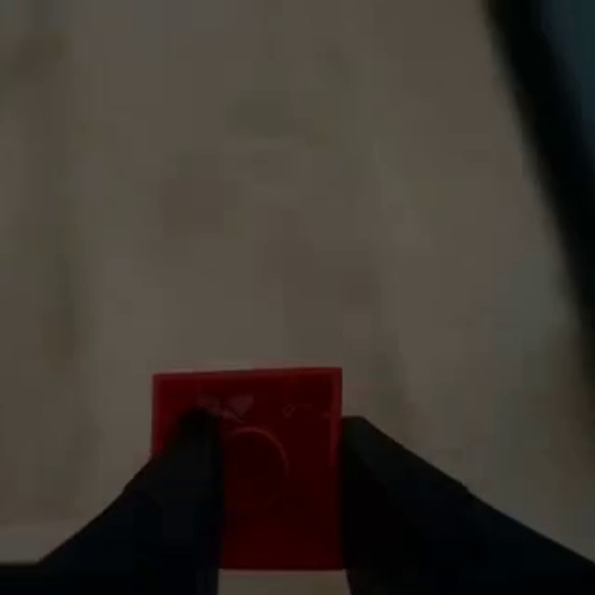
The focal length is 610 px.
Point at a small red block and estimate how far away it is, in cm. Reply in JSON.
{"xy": [274, 405], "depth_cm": 10.0}
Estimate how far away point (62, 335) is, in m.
0.19
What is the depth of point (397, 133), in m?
0.20
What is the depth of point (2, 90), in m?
0.22
